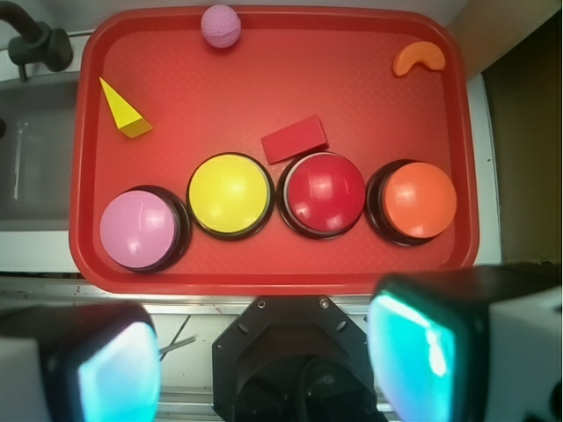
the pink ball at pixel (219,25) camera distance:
274 mm
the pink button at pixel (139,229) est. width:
69 mm
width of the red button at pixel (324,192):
79 mm
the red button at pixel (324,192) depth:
260 mm
